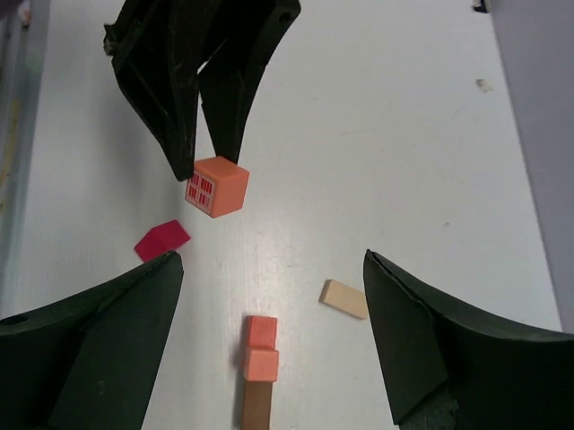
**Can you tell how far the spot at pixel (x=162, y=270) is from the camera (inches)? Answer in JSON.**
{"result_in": 4.9}

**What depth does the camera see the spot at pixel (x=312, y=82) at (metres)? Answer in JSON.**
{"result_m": 0.508}

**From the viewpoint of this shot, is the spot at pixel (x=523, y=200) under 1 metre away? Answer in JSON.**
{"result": true}

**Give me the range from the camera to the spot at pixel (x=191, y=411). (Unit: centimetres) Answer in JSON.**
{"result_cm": 37.0}

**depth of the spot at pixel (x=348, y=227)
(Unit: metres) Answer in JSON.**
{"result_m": 0.467}

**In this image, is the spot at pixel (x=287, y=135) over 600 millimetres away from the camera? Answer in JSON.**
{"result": false}

